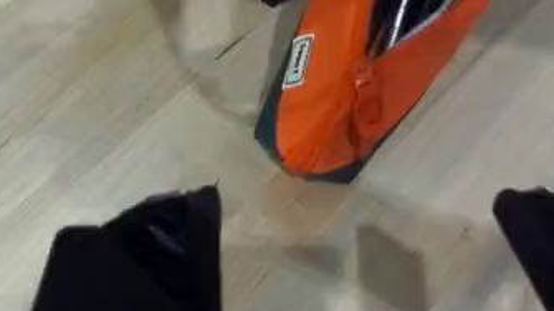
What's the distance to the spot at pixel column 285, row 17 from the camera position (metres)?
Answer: About 0.45 metres
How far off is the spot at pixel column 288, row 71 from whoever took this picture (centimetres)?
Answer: About 41 centimetres
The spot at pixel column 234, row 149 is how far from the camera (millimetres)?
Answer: About 423 millimetres
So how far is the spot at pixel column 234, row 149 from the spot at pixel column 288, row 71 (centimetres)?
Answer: About 7 centimetres
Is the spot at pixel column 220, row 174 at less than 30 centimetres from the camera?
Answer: No
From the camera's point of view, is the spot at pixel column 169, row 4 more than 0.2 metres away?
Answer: Yes
